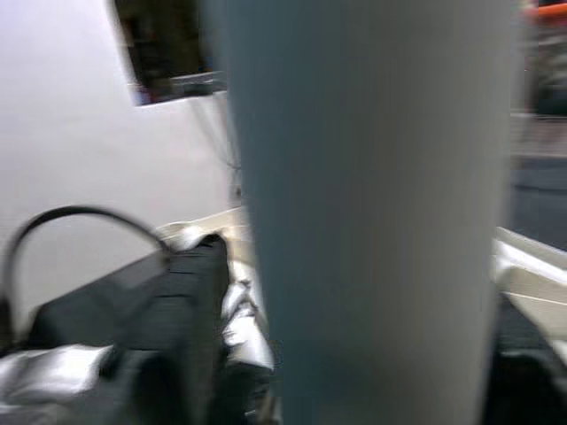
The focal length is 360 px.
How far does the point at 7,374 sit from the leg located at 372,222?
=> 10.7 inches
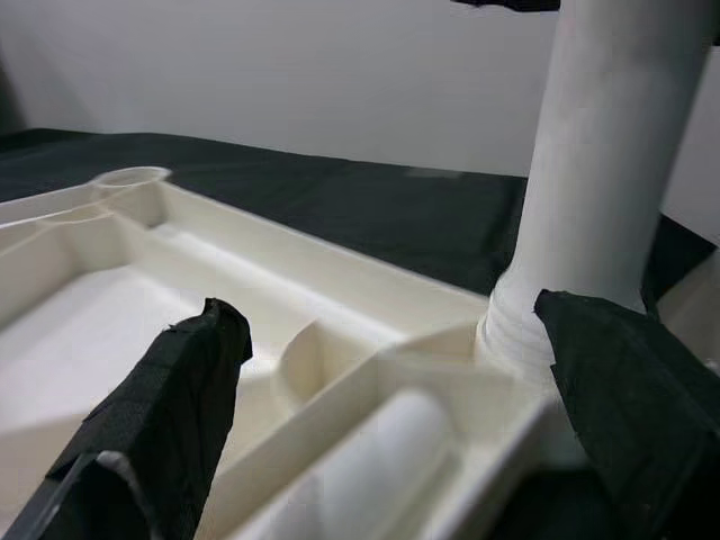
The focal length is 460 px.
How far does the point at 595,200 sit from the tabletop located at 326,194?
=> 13.7 inches
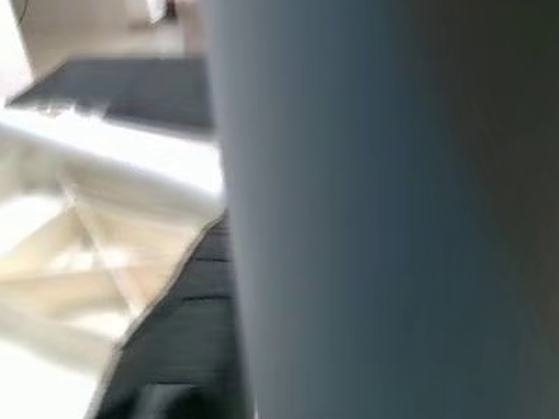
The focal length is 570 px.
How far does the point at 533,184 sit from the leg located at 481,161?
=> 0.2 inches
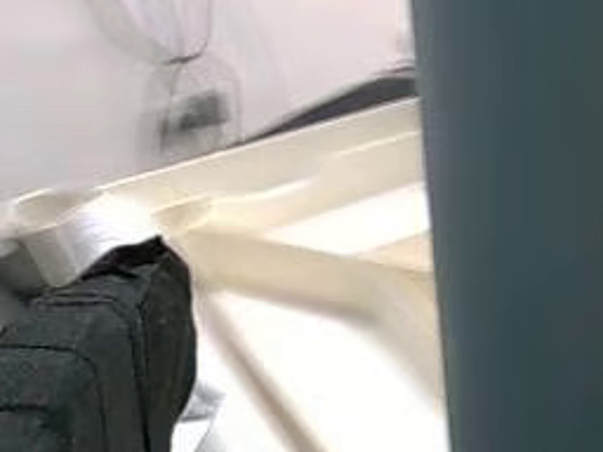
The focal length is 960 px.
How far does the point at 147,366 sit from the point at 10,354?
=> 0.5 inches
